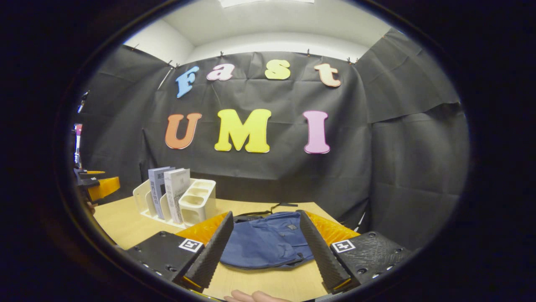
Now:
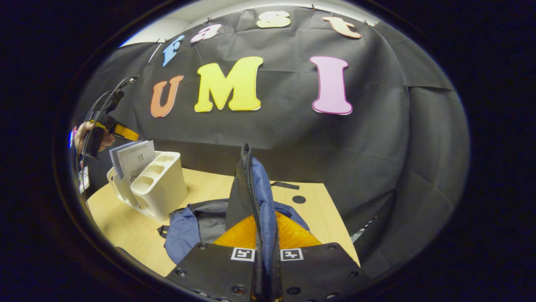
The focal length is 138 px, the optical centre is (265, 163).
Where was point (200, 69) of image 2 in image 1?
[220, 113]
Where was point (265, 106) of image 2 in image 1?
[273, 149]
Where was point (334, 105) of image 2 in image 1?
[318, 147]
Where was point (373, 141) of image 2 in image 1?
[346, 168]
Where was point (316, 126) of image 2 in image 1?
[307, 162]
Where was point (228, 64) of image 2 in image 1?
[244, 113]
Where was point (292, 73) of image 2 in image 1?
[290, 124]
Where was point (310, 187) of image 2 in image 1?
[305, 205]
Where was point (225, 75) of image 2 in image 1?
[242, 123]
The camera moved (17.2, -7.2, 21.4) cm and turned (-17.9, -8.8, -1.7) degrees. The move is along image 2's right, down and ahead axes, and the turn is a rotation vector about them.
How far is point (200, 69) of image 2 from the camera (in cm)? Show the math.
Match in image 1: (220, 113)
Lens distortion: too large to triangulate
Depth by eye ≈ 50.5 cm
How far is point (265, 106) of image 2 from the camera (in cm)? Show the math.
Match in image 1: (273, 149)
Lens distortion: too large to triangulate
Depth by eye ≈ 51.7 cm
